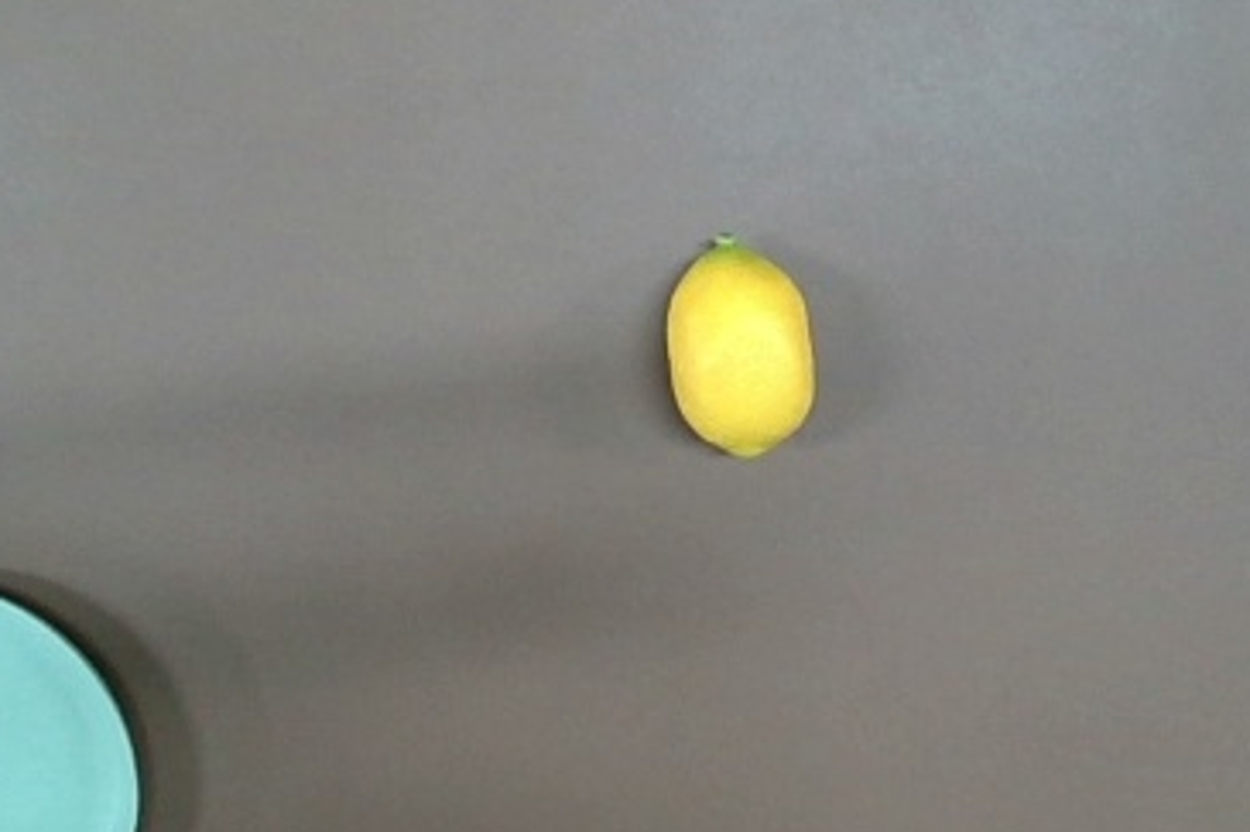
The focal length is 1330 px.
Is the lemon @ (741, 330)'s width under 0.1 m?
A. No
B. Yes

B

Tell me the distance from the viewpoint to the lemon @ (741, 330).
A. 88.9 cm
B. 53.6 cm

B

